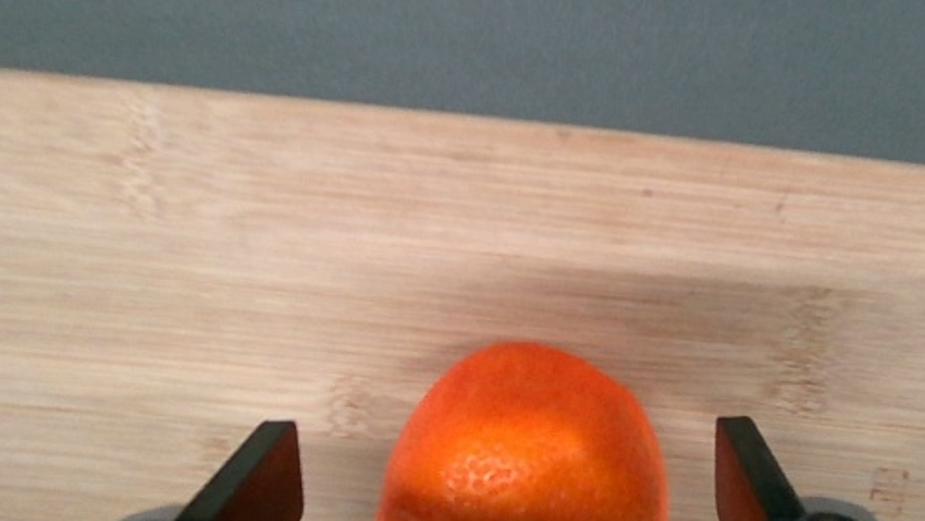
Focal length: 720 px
sideways offset of the cutting board at pixel (195, 266) from fingertips (centimetres; positive means right) = -8.8
the cutting board at pixel (195, 266) camera depth (centimetres) = 19.3
Camera frame vertical offset sign from the gripper axis for the cutting board at pixel (195, 266) = up
gripper tip distance to the orange at pixel (523, 510) (centimetres) = 2.3
